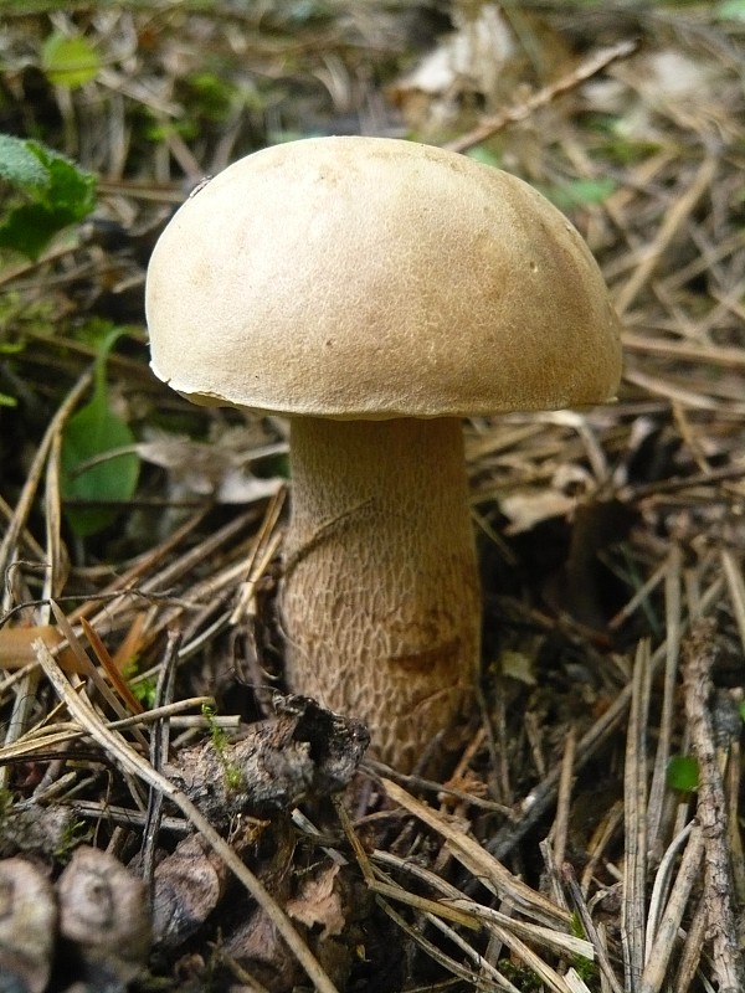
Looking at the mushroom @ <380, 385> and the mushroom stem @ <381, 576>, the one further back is the mushroom stem.
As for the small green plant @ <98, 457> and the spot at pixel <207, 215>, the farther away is the small green plant @ <98, 457>.
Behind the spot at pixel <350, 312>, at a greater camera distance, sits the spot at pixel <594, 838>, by 0.028 meters.
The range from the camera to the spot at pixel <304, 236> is 0.132 meters.
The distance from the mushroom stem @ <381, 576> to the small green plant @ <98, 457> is 0.059 meters.
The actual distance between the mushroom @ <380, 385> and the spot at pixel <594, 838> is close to 0.077 meters.
